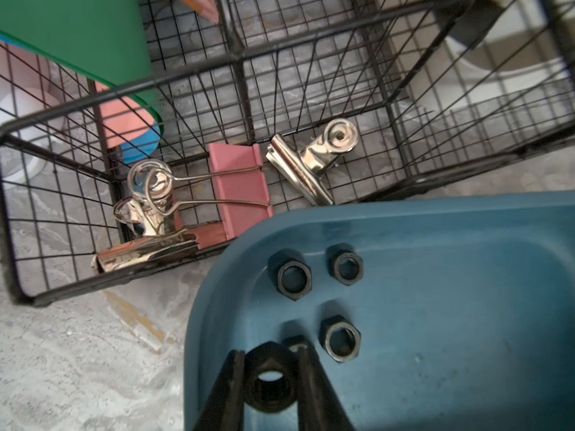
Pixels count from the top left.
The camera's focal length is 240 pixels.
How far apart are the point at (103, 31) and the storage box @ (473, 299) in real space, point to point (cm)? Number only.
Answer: 23.5
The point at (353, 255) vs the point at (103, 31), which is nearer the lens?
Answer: point at (103, 31)
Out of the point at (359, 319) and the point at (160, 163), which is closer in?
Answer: point at (160, 163)
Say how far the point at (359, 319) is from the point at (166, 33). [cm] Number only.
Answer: 21.4
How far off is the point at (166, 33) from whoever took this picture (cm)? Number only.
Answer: 15.8
